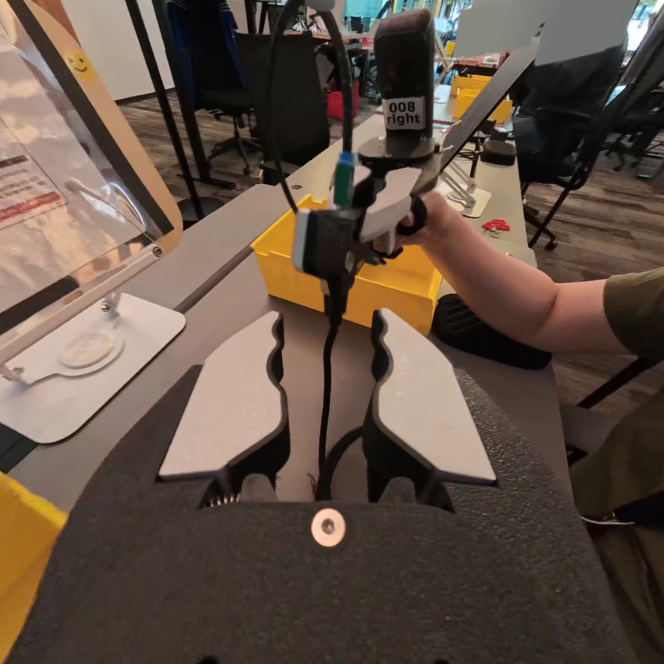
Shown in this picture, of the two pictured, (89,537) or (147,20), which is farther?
(147,20)

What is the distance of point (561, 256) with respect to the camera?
6.497 ft

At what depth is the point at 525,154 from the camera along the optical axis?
1649 mm

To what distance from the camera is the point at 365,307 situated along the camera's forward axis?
0.433m

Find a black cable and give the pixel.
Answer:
[326,388]

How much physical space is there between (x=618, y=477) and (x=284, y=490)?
38.8cm

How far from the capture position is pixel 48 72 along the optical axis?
10.02 inches

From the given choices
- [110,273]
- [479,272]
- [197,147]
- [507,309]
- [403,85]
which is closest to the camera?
[403,85]

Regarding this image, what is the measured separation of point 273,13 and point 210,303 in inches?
192.63

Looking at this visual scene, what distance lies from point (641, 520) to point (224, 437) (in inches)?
17.59

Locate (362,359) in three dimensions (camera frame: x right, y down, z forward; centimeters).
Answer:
(4.6, 4.2, 42.3)

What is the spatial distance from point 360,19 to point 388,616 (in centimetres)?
681.2

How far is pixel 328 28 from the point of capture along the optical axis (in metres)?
0.163

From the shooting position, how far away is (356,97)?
4084 mm

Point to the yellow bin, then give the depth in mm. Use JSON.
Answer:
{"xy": [391, 291], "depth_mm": 389}

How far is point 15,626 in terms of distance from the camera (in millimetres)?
223

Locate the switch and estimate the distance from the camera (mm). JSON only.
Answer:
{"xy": [318, 244], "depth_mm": 177}

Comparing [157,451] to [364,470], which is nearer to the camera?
[157,451]

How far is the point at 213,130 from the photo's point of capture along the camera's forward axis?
342.5 centimetres

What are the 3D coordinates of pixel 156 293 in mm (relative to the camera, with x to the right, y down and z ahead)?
(-307, -68, 488)
